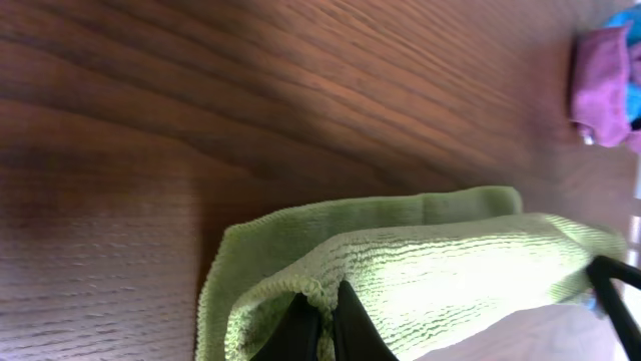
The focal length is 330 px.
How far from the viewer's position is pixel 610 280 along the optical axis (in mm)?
225

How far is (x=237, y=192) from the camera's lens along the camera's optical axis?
0.477 feet

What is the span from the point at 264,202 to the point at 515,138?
0.893ft

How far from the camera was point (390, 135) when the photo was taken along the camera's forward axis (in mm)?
203

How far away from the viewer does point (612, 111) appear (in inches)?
15.00

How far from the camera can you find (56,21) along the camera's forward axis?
103 millimetres

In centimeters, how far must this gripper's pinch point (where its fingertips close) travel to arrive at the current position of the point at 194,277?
6.8

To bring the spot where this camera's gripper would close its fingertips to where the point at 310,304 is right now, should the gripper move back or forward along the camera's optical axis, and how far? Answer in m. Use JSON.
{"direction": "back", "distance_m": 0.018}

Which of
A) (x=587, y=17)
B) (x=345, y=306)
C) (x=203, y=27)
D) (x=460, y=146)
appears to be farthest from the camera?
(x=587, y=17)

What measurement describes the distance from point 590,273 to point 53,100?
322 millimetres

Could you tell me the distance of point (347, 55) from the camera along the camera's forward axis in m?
0.18

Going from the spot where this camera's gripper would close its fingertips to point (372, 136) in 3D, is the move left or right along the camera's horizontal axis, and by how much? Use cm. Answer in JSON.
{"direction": "right", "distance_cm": 3.0}

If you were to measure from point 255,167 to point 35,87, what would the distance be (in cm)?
8.0

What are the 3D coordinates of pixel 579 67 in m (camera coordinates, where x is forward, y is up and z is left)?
(0.380, 0.134, -0.302)

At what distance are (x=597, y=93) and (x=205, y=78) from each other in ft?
1.44

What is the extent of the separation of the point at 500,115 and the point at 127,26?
11.39 inches

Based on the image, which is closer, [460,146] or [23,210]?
[23,210]

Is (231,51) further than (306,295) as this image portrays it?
Yes

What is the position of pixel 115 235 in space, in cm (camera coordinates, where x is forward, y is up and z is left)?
(11.8, -2.0, 7.6)

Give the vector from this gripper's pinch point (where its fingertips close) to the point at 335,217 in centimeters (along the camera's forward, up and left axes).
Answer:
(7.5, 1.5, -0.7)

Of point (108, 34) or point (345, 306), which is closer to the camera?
point (345, 306)

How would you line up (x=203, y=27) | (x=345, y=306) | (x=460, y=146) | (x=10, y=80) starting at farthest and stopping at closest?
(x=460, y=146), (x=203, y=27), (x=10, y=80), (x=345, y=306)

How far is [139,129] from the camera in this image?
119 millimetres

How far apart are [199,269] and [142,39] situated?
92 millimetres

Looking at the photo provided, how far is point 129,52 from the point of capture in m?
0.12

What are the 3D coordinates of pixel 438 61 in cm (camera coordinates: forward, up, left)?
(22.8, 8.4, -8.1)

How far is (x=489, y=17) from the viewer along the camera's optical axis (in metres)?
0.27
